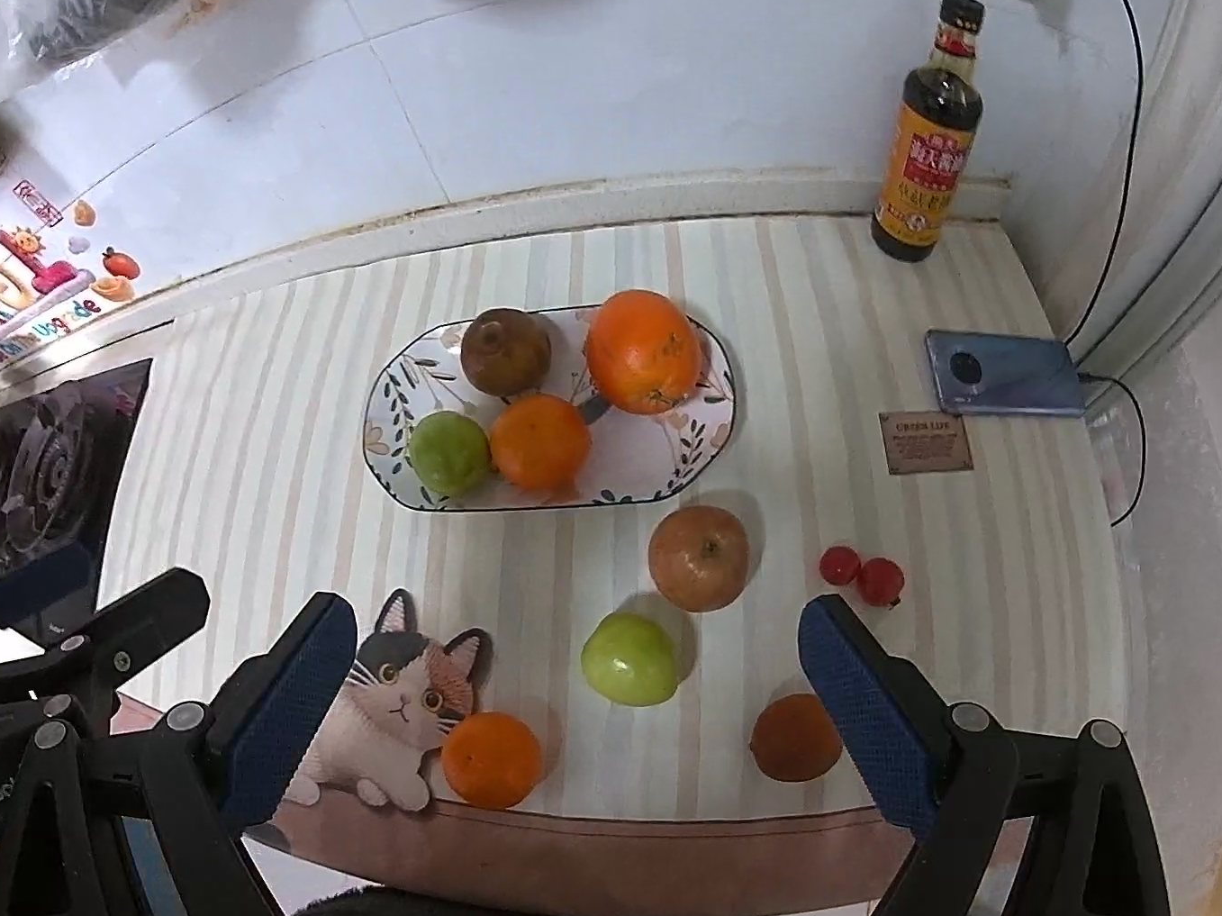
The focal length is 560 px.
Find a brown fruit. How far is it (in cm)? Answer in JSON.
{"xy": [505, 352], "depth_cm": 37.5}
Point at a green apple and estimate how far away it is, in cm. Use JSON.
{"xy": [448, 450], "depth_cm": 35.9}
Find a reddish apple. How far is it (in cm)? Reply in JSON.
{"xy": [701, 557], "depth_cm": 29.7}
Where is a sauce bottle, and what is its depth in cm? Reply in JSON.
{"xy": [932, 134], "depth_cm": 29.1}
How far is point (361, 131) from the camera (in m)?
0.389
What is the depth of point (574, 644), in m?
0.348
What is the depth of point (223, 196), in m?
0.432
